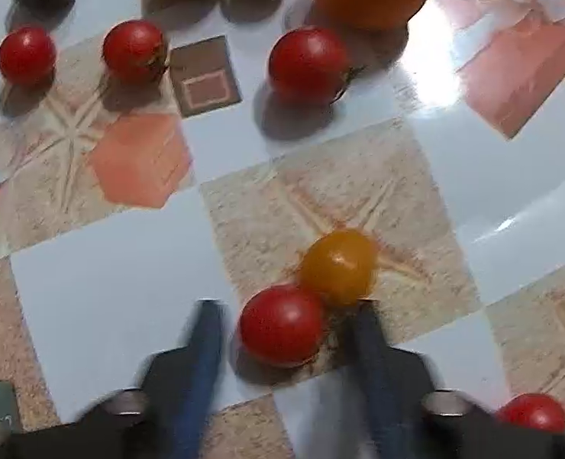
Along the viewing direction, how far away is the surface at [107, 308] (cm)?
About 13.1 centimetres

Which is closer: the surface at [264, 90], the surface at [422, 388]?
The surface at [422, 388]

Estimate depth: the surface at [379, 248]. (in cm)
About 13.3 centimetres

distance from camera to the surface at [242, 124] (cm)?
About 13.8 centimetres

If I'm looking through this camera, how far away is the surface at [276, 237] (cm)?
About 13.4 centimetres

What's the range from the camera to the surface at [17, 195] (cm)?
About 13.6 centimetres

